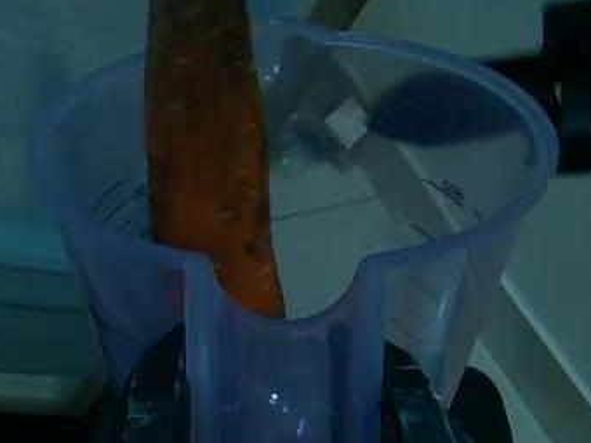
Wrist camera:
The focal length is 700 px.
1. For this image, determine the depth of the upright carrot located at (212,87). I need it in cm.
About 11.5 cm
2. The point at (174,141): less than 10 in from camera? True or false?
True
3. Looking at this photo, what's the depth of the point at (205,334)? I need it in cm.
About 9.1 cm
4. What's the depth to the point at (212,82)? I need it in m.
About 0.115 m
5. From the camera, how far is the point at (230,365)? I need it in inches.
About 3.6 in
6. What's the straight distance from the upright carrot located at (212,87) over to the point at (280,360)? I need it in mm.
About 49 mm
